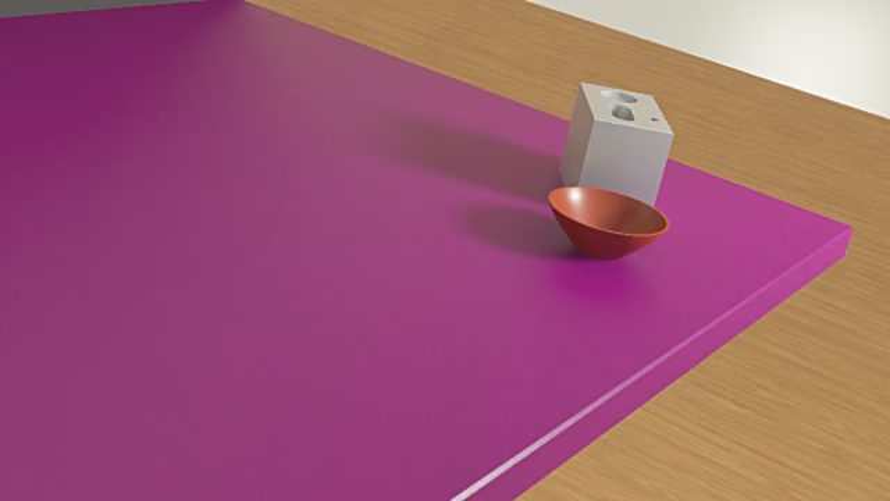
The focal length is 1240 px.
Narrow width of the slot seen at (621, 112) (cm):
1.8
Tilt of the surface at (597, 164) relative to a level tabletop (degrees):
90
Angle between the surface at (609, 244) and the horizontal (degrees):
51
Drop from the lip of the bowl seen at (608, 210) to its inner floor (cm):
2.6
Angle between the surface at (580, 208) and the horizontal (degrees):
50
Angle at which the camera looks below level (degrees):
23
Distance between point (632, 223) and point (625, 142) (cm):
6.5
